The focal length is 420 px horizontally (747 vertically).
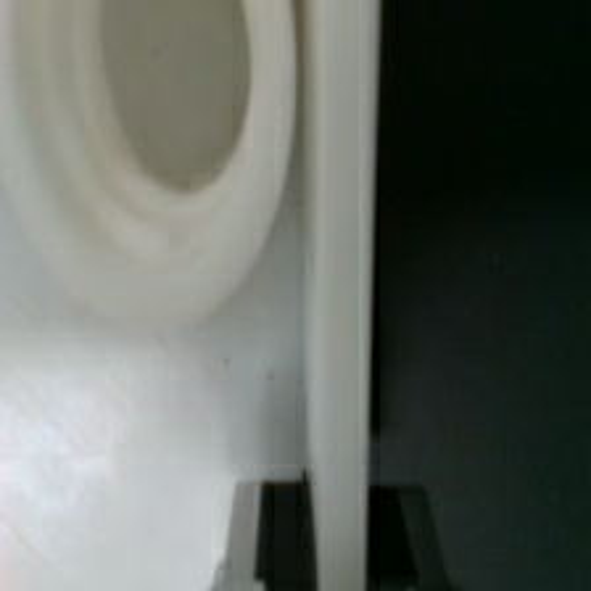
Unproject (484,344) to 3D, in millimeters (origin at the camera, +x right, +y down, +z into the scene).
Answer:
(55, 9, 125)

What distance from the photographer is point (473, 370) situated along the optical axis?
12.7 centimetres

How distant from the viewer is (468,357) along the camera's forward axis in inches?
4.96

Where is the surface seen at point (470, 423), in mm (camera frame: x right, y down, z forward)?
(53, 23, 130)

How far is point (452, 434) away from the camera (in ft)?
0.429

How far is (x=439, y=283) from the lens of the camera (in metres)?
0.121

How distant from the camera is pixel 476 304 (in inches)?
4.83

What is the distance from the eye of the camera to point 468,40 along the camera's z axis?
108 millimetres

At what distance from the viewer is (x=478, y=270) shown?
0.396ft

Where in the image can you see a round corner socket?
[186,106]

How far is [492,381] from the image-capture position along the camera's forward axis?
0.128 meters
